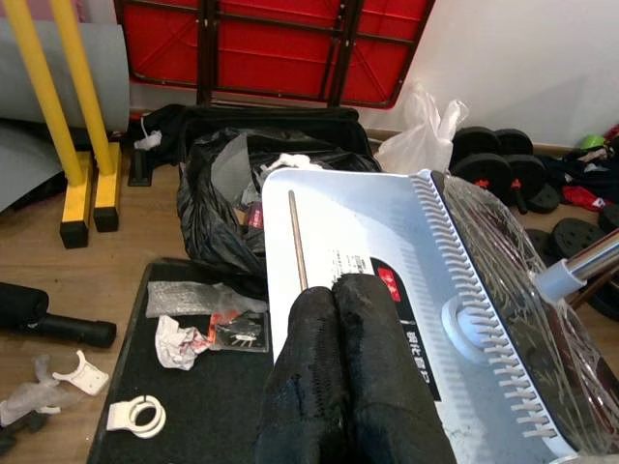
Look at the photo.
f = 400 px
> the camera and point 191,340 less than 0.44m apart? (Y/N)
N
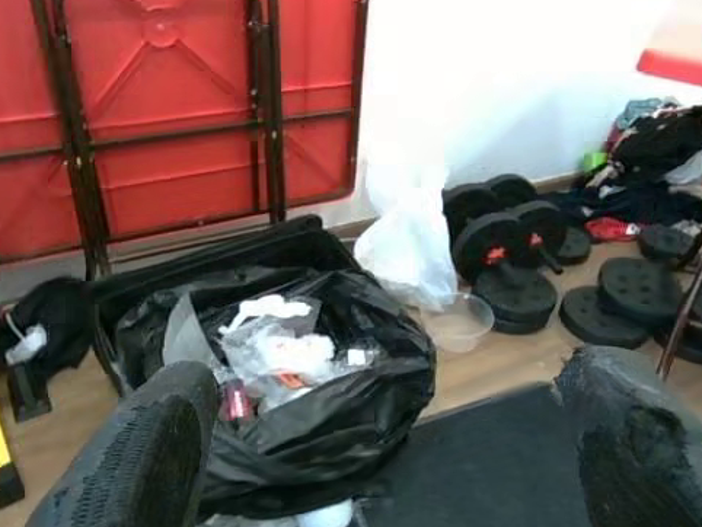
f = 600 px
> the camera and point 203,319 less than 2m apart? (Y/N)
Y
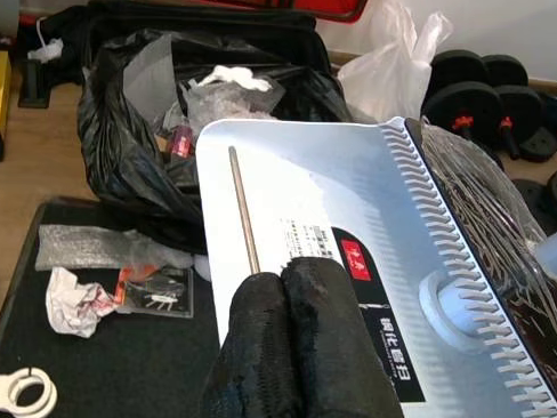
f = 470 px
> the camera and point 381,384 less than 0.044m apart? (Y/N)
N
